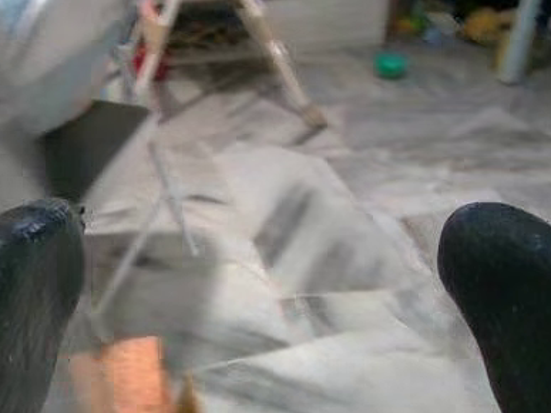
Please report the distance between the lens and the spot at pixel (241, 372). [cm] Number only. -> 105.2
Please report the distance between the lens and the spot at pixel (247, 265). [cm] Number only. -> 129.4
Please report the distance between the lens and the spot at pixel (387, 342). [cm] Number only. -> 112.3
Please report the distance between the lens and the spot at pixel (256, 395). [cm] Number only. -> 101.6
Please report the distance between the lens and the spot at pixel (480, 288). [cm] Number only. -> 9.5
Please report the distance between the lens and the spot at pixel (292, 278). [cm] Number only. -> 126.6
